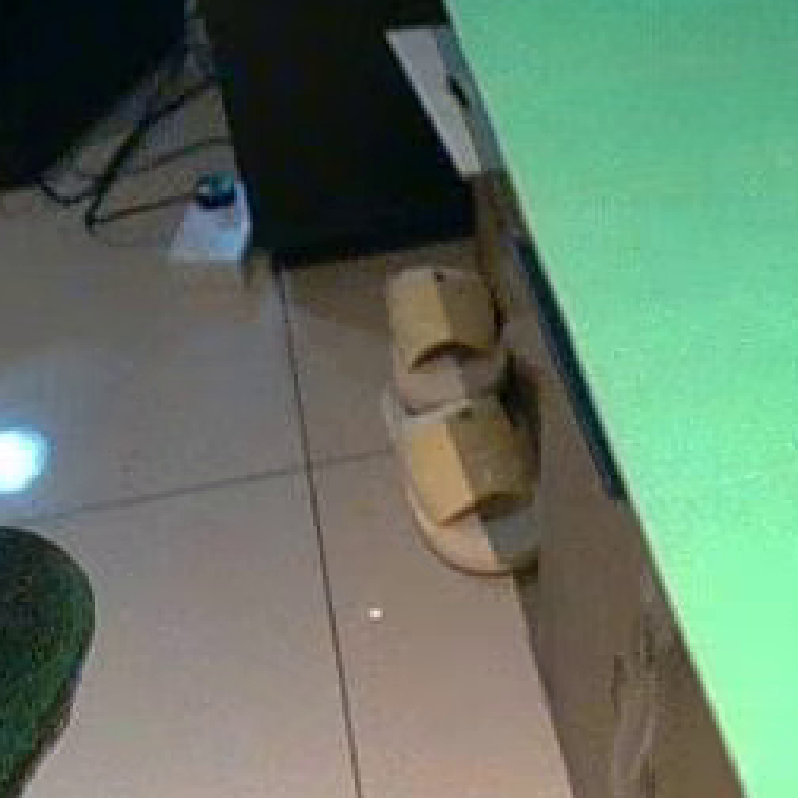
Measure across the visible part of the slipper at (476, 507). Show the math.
Physical size ≈ 14.0 cm
Edges: (449, 403), (495, 575)
Apparent size = √((495 - 449)² + (575 - 403)²) = 178 px
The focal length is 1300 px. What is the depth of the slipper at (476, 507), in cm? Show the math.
Distance = focal length · physical size / apparent size = 1300 · 14.0 / 178 = 102.2 cm
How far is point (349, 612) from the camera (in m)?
0.985
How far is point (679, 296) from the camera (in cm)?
36.6
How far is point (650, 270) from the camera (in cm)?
37.4
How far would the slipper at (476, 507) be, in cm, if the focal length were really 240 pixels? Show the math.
Distance = focal length · physical size / apparent size = 240 · 14.0 / 178 = 18.9 cm
